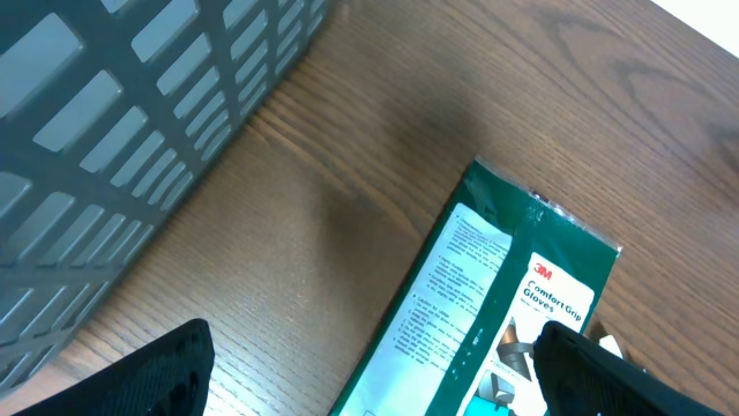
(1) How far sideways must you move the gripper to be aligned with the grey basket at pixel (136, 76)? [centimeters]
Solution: Close to 7.3 cm to the left.
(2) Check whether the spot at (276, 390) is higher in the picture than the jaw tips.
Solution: No.
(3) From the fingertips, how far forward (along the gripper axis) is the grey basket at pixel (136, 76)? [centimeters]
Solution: About 5.2 cm along the axis.
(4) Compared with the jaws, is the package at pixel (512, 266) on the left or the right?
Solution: Right, as far as I can tell.
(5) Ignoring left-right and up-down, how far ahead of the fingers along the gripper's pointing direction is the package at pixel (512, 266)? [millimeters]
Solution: 163 mm from the fingertips.
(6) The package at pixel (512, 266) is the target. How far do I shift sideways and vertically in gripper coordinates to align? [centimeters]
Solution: Move the gripper 10.6 cm to the right and 9.0 cm down.
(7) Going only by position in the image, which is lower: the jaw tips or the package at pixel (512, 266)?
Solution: In the image, the jaw tips appear lower than the package at pixel (512, 266).
